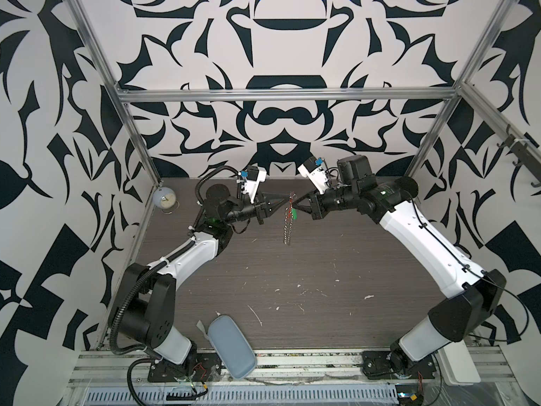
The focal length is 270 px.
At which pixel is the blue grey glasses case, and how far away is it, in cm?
(231, 342), 76.9 cm
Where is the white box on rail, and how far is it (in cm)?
(458, 367), 70.5 cm
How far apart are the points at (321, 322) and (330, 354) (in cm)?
9.1
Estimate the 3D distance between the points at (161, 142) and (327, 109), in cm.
70.1
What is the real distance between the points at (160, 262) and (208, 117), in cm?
70.6
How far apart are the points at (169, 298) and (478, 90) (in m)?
1.093
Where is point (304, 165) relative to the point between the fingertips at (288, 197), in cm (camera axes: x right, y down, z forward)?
3.5, -7.8, -7.6
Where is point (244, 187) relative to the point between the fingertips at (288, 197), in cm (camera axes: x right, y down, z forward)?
-11.8, -2.4, -5.0
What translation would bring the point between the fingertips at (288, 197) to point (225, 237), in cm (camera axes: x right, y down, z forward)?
-16.2, 10.3, -7.5
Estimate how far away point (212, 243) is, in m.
0.617
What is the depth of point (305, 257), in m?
0.982
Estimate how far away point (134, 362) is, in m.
0.665
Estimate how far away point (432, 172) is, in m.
1.117
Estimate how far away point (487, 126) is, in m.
0.801
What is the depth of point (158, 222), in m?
1.095
